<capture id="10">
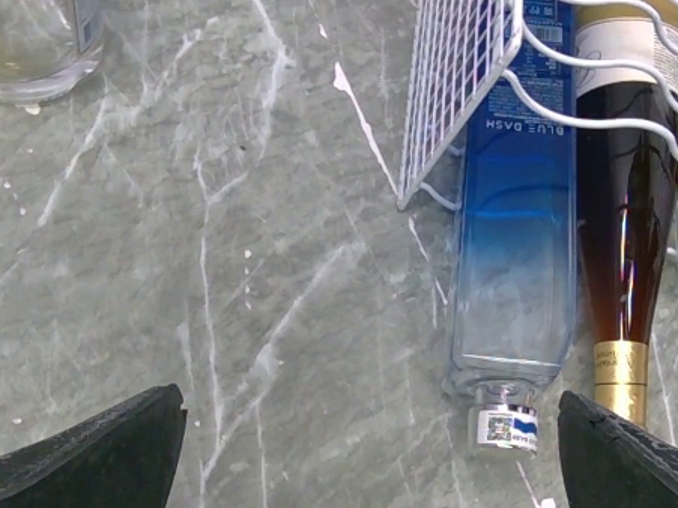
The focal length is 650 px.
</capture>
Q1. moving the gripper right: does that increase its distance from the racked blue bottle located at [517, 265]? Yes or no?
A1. No.

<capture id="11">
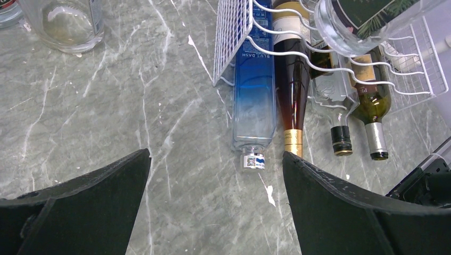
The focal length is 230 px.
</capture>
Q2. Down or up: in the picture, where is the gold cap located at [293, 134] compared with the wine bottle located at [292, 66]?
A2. Down.

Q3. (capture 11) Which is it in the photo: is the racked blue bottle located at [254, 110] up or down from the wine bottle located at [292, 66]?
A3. Down.

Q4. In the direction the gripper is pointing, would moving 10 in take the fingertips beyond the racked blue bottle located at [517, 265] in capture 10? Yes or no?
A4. Yes.

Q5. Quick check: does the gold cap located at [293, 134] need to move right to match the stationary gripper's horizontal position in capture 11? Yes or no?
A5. No.

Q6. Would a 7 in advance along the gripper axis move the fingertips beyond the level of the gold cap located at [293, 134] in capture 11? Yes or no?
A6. Yes.

